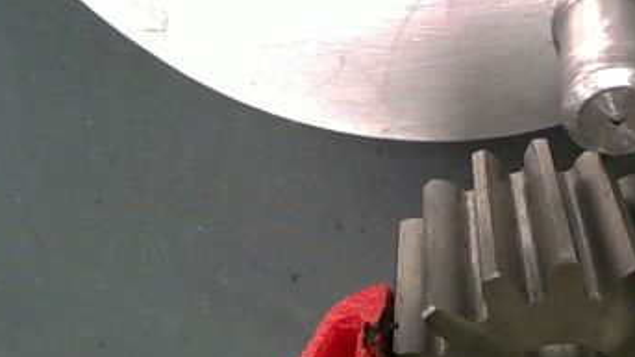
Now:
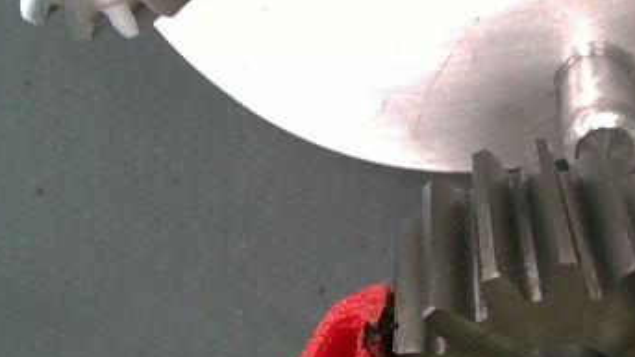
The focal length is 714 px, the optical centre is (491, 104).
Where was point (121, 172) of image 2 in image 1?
[48, 149]
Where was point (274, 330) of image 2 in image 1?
[247, 319]
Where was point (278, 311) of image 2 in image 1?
[248, 300]
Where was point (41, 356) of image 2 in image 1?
out of view
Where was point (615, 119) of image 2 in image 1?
[629, 75]
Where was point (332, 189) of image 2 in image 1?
[294, 163]
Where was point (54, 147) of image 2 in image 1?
out of view
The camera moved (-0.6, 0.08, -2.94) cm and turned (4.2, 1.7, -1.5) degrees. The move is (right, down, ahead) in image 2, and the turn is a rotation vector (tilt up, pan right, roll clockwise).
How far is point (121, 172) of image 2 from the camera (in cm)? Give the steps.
Match in image 1: (48, 149)
Lens distortion: small
With the camera's turn undone = (48, 149) rotated by (-4.2, -1.7, 1.5) degrees = (13, 191)
Disparity in x = 13 − 121 = -108 px
Pixels from centre = 13 − 491 = -478 px
Depth = (focal length × move right − pixels from centre × move ahead) ÷ disparity = (714 × (-0.6) − (-478) × (-2.94)) ÷ (-108) = (-428.4 − 1405.32) ÷ (-108) = -1833.72 ÷ (-108) = 17.0 cm
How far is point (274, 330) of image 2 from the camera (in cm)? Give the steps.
Match in image 1: (247, 319)
Lens distortion: small
With the camera's turn undone = (247, 319) rotated by (-4.2, -1.7, 1.5) degrees = (210, 373)
Disparity in x = 210 − 274 = -64 px
Pixels from centre = 210 − 491 = -281 px
Depth = (focal length × move right − pixels from centre × move ahead) ÷ disparity = (714 × (-0.6) − (-281) × (-2.94)) ÷ (-64) = (-428.4 − 826.14) ÷ (-64) = -1254.54 ÷ (-64) = 19.6 cm
